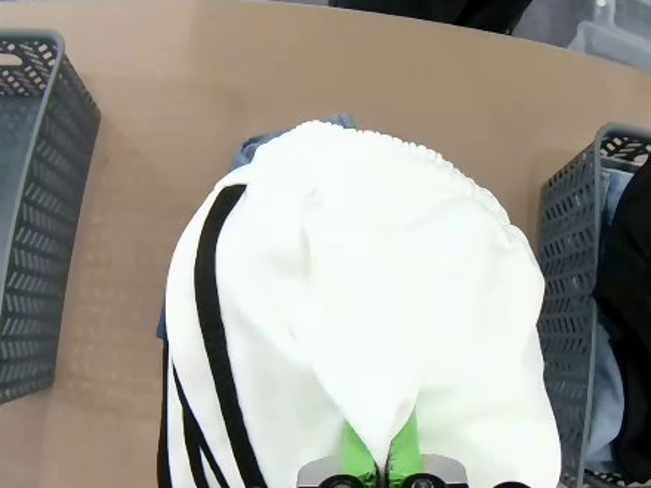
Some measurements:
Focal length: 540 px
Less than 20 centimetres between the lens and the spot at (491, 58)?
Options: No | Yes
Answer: No
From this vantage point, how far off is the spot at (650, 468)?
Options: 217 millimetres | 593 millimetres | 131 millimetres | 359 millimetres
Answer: 359 millimetres
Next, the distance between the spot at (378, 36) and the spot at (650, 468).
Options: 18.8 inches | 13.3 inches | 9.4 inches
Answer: 18.8 inches
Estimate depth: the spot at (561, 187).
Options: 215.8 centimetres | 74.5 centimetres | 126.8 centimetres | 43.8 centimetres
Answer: 43.8 centimetres
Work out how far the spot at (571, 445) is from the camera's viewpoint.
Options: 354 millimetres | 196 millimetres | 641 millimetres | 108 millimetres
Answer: 354 millimetres
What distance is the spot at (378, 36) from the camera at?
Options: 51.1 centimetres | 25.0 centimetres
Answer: 51.1 centimetres
